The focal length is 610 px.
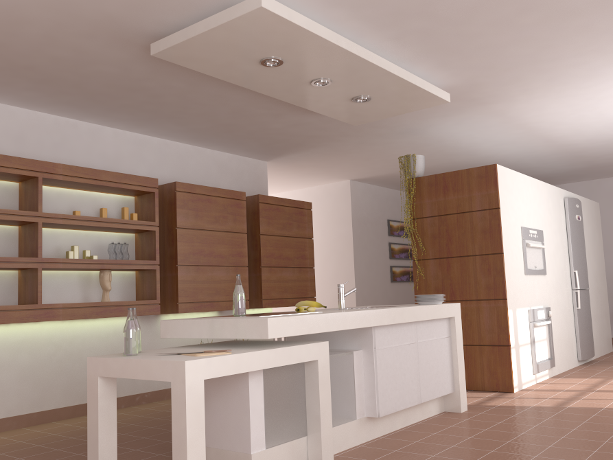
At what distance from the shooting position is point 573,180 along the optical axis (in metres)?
9.23

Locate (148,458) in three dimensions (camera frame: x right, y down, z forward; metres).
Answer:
(-0.92, 1.33, 3.56)

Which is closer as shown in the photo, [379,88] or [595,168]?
[379,88]

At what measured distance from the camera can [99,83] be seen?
14.6 ft

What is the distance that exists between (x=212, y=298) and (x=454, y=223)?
2380 millimetres

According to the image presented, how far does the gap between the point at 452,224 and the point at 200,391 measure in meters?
3.58

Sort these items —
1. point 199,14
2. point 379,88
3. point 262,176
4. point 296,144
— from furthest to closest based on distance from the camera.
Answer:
point 262,176 > point 296,144 > point 379,88 > point 199,14

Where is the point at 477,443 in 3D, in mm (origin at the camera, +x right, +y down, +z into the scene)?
(994, 1243, 3511)

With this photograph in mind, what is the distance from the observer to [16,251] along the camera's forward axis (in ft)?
15.4

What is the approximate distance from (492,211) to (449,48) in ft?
6.02

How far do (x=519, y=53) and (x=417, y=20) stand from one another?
98cm

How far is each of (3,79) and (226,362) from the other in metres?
2.88

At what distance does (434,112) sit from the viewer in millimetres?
5486

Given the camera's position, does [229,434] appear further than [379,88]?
No

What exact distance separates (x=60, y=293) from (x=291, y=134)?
8.48ft

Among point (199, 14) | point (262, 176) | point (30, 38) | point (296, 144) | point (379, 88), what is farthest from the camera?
point (262, 176)

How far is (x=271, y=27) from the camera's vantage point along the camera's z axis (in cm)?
333

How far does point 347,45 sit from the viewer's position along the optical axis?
3.67 m

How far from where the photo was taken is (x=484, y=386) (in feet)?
17.5

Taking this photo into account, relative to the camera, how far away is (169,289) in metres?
5.57

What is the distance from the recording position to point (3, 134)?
189 inches

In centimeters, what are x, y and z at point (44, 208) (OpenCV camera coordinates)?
(-209, -17, 491)
